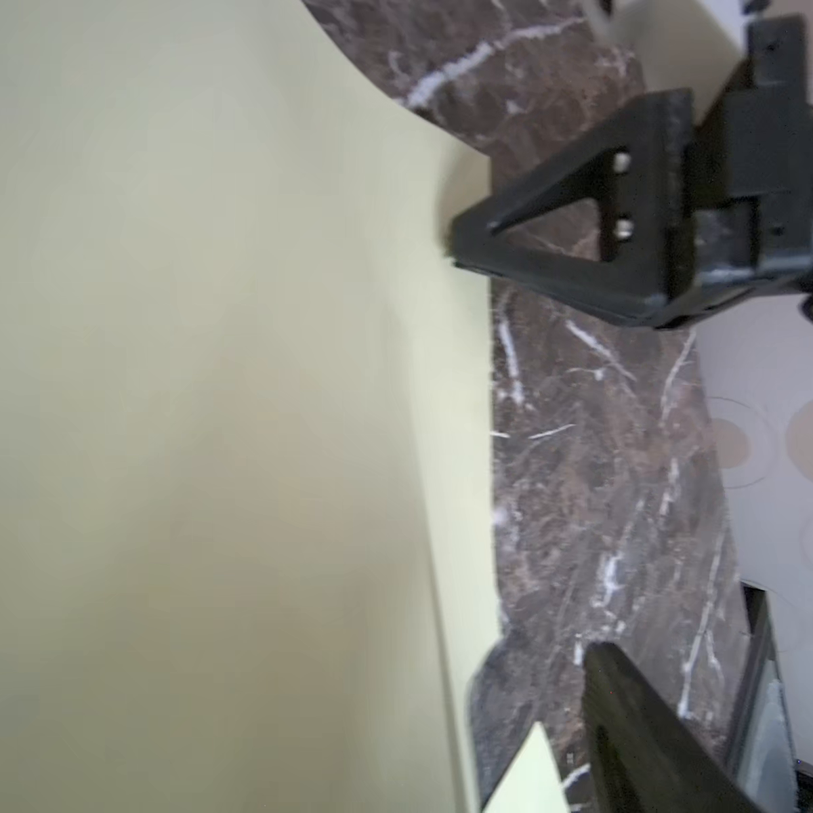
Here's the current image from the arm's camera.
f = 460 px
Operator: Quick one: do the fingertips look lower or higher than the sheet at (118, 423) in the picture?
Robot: In the picture, the fingertips appear lower than the sheet at (118, 423).
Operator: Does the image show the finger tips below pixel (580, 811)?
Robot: No.
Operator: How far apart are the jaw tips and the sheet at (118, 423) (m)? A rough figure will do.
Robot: Around 0.09 m to the sheet at (118, 423).
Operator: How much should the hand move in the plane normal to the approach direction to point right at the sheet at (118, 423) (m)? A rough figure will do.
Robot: It's 0.08 m to the left and 0.04 m up.
